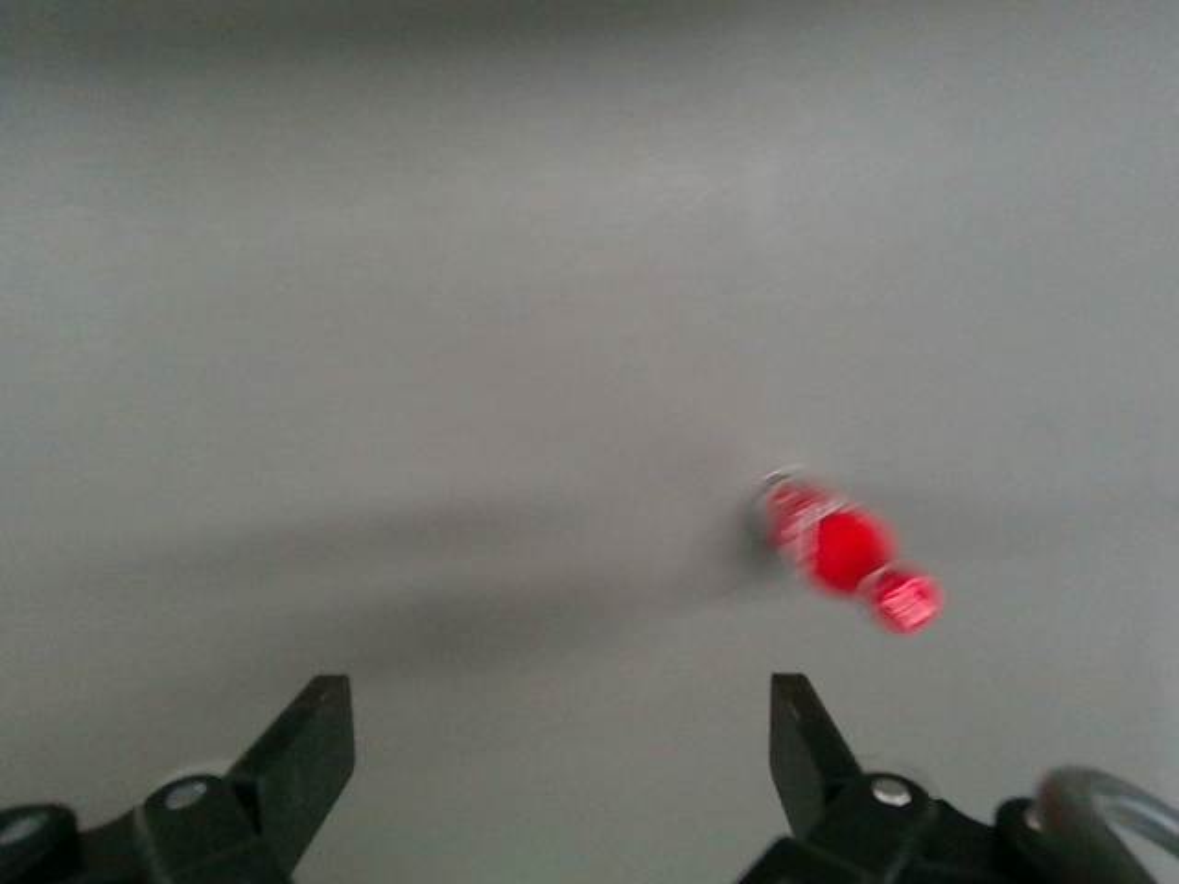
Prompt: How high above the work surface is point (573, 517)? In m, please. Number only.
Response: 0.000

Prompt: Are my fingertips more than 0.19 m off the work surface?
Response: Yes.

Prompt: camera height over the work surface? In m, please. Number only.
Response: 0.490

